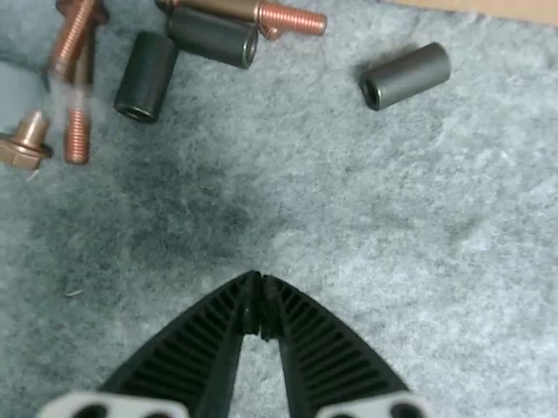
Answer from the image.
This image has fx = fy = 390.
Would you mind estimating how wide the grey sleeve at (405,76) is?
About 17 mm.
What distance is there between the bolt at (261,15) and the grey sleeve at (405,76)?
About 65 mm.
